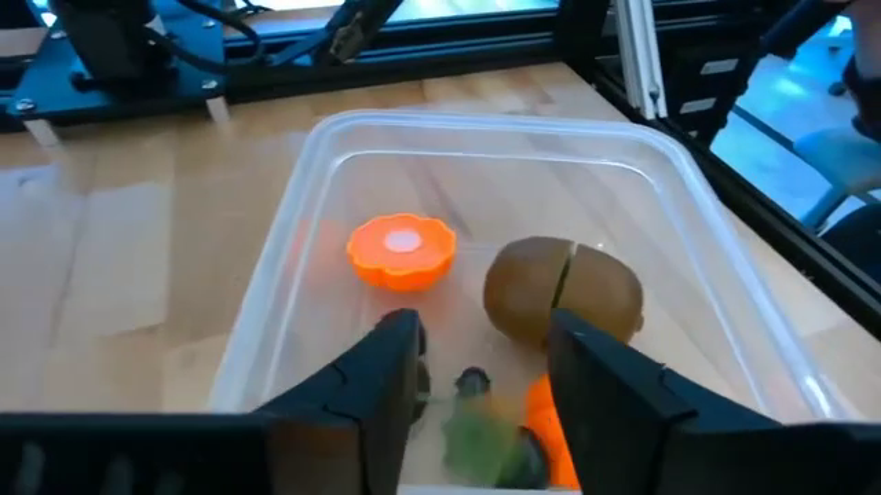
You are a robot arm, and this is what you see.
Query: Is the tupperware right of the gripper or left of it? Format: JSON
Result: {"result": "right"}
